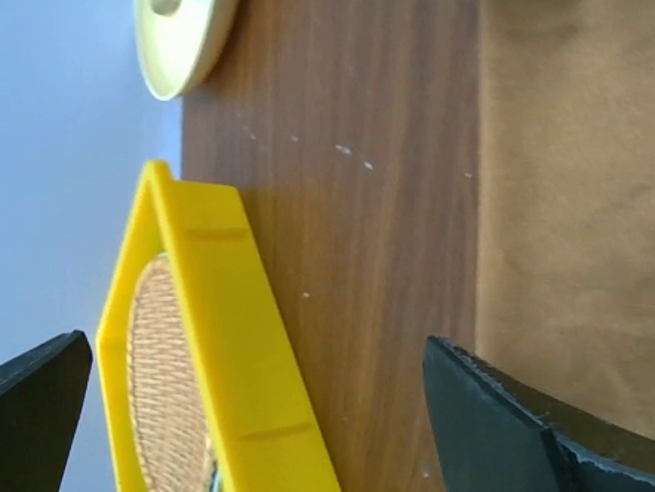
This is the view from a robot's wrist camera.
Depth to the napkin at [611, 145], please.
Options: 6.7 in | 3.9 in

6.7 in

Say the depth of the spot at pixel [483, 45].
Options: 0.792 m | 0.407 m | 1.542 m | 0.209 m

0.209 m

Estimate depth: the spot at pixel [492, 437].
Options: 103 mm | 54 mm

103 mm

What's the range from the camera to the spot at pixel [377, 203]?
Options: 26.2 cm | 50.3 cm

26.2 cm

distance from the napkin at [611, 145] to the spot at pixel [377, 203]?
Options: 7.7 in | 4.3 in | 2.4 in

4.3 in

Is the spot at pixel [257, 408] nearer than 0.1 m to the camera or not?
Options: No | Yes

No

